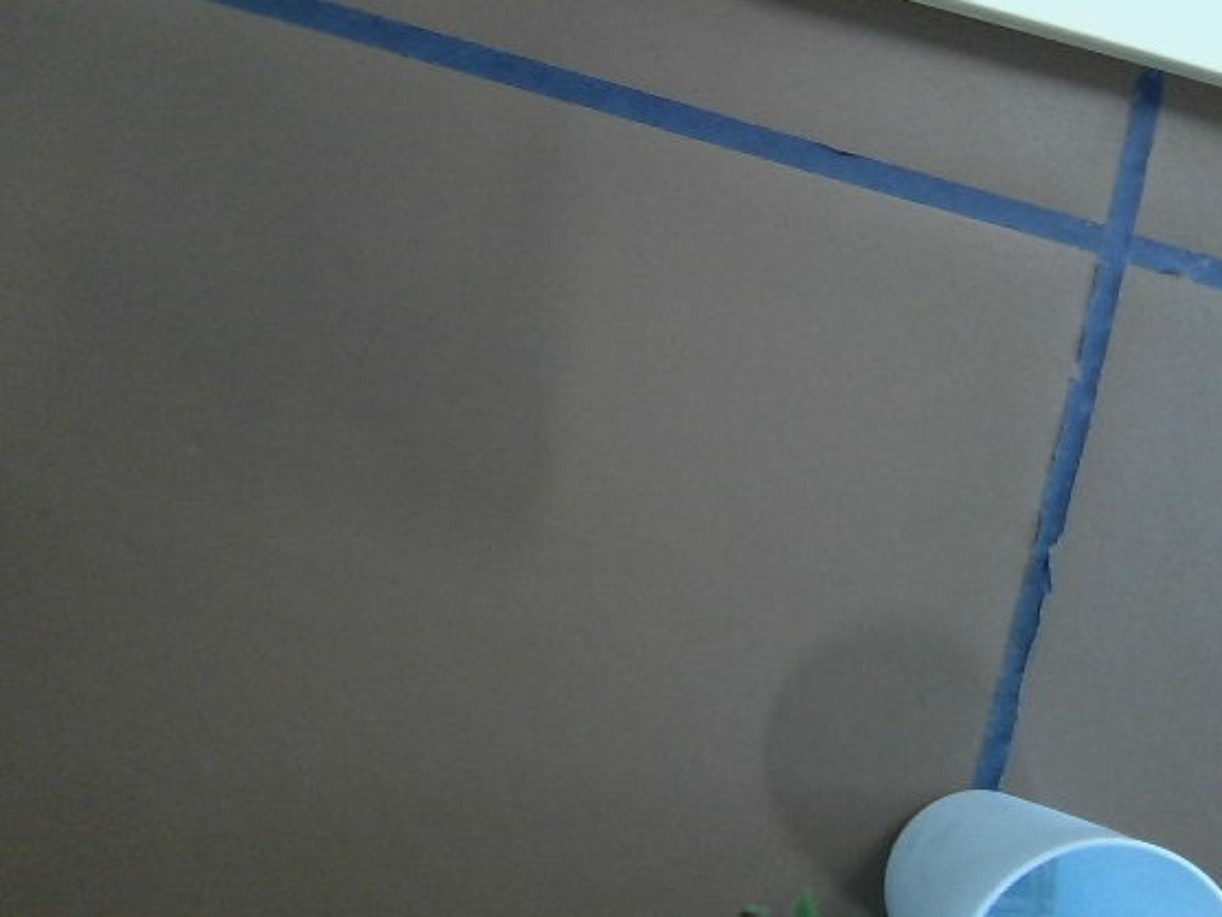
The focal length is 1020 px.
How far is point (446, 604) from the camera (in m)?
0.305
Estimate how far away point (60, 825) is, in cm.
29.0
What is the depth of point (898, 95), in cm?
32.7
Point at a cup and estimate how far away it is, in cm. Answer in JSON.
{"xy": [1041, 911], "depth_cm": 31.2}
